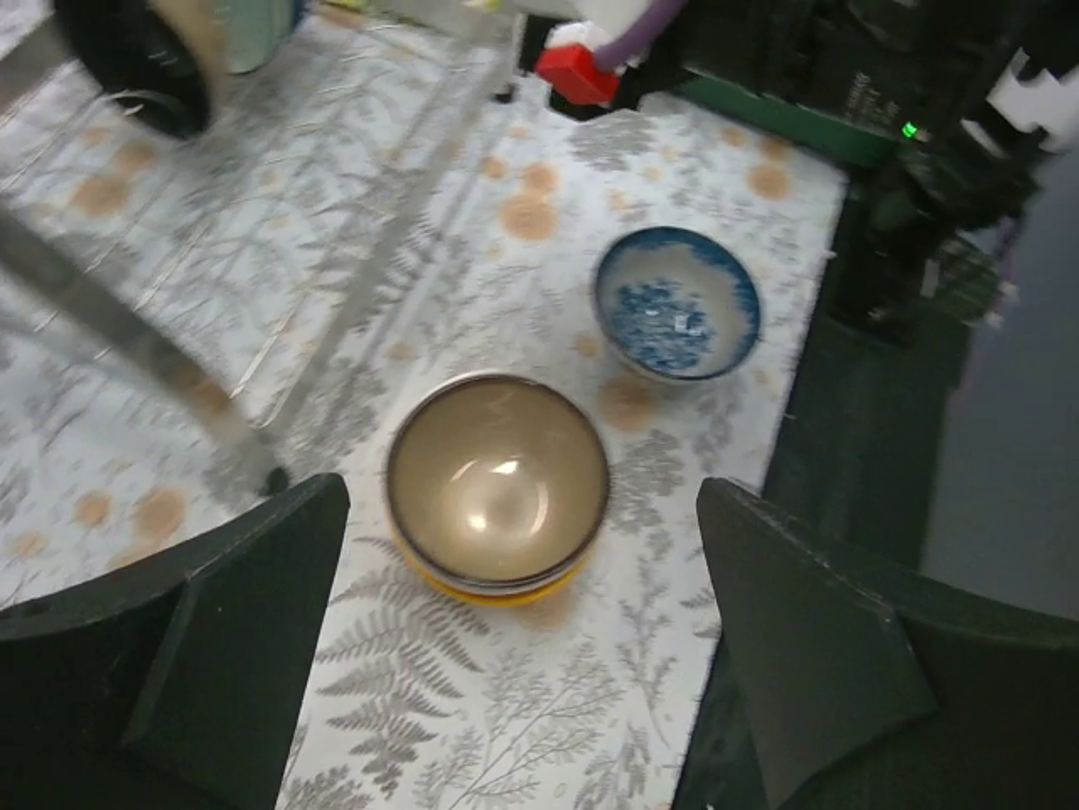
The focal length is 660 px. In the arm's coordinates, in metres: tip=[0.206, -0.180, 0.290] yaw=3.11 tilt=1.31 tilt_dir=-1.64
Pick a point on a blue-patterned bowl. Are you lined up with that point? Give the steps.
Blue-patterned bowl: pixel (676, 299)
Where the gripper would land if lowered straight down: (465, 629)
Offset right in the picture ≈ 0.145 m
Offset up in the picture ≈ 0.235 m
Picture right, in the arm's axes = (cos(yaw), sin(yaw)) = (cos(3.11), sin(3.11)) = (-1.000, 0.032)
Picture up, in the arm's axes = (-sin(yaw), cos(yaw)) = (-0.032, -1.000)
Move = offset right * picture right + offset up * picture up = 0.145 * (-1.000, 0.032) + 0.235 * (-0.032, -1.000) = (-0.153, -0.230) m
Target = tip + move = (0.206, -0.180) + (-0.153, -0.230) = (0.053, -0.410) m
Length of the move = sqrt((-0.153)^2 + (-0.230)^2) = 0.276 m
Lined up (within 0.02 m)? 0.276 >= 0.02, so no
